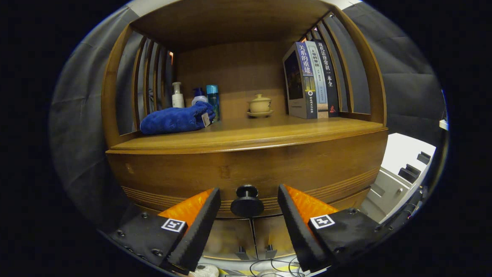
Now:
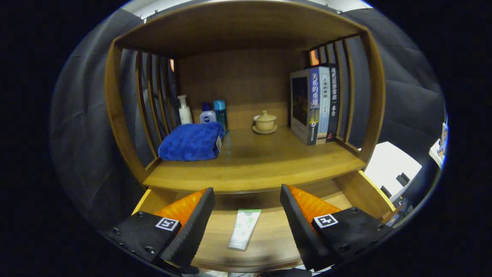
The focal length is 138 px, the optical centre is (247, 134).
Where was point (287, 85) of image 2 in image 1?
[281, 71]
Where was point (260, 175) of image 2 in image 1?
[246, 134]
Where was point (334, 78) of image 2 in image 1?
[323, 51]
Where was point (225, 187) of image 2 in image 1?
[196, 143]
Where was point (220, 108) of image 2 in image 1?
[213, 92]
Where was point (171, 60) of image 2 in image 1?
[171, 53]
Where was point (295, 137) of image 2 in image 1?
[294, 117]
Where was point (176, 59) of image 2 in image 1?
[175, 53]
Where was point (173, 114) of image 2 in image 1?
[166, 101]
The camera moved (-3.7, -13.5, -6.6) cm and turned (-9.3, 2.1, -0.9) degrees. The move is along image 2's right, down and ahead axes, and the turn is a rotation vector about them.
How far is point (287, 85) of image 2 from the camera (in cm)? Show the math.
Match in image 1: (281, 71)
Lens distortion: too large to triangulate
Depth ≈ 52.6 cm
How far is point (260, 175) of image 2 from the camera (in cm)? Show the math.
Match in image 1: (246, 134)
Lens distortion: too large to triangulate
Depth ≈ 28.2 cm
